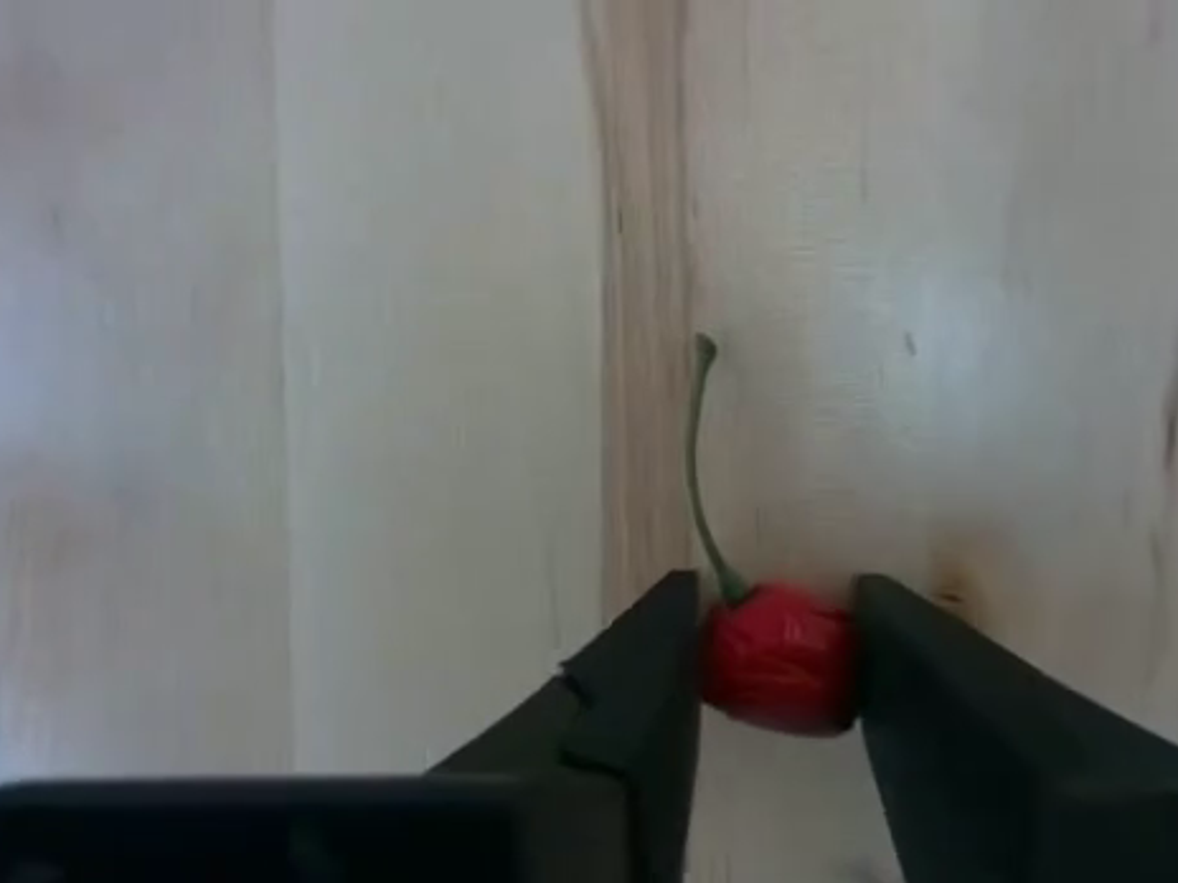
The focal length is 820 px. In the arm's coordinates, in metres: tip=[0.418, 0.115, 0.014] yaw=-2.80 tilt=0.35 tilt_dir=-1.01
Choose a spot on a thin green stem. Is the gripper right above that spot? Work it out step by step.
Thin green stem: at (701, 498)
Where the gripper would land: (775, 612)
Gap right in the image ≈ -0.010 m
Gap up in the image ≈ 0.014 m
Image right, in the arm's axes = (cos(yaw), sin(yaw)) = (cos(-2.80), sin(-2.80)) = (-0.942, -0.335)
Image up, in the arm's axes = (-sin(yaw), cos(yaw)) = (0.335, -0.942)
Move = gap right · image right + gap up · image up = -0.010 · (-0.942, -0.335) + 0.014 · (0.335, -0.942) = (0.014, -0.010) m
Target = tip + move = (0.418, 0.115) + (0.014, -0.010) = (0.432, 0.105) m
Length of the move = √(0.014² + (-0.010)²) = 0.017 m
Lined up (within 0.02 m)? 0.017 < 0.02, so yes
